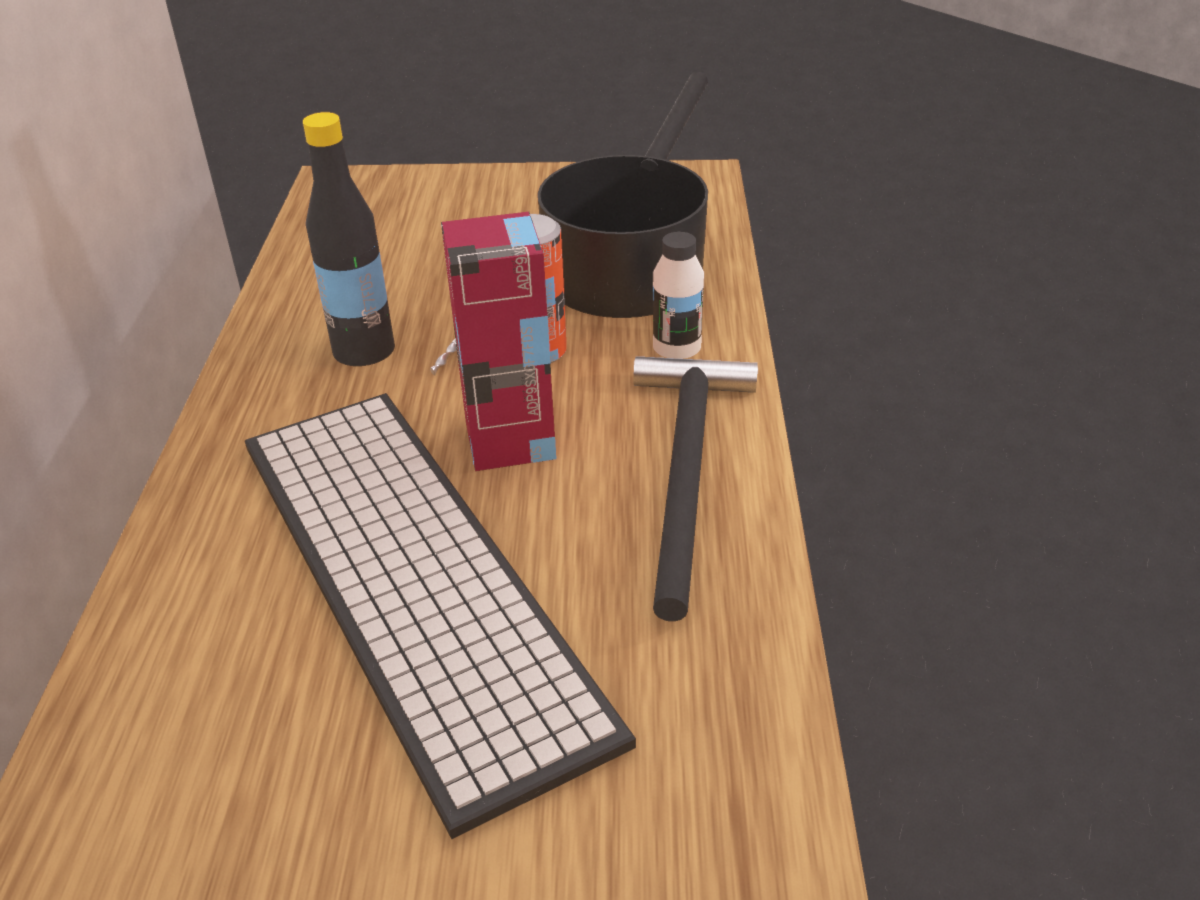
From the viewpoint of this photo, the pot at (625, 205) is 124 cm away.
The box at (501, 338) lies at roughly 88 cm from the camera.
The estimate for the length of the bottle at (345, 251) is 23 cm.
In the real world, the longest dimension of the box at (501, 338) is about 21 cm.
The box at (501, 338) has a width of 7 cm.
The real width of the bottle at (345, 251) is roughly 6 cm.
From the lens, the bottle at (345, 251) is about 100 cm away.
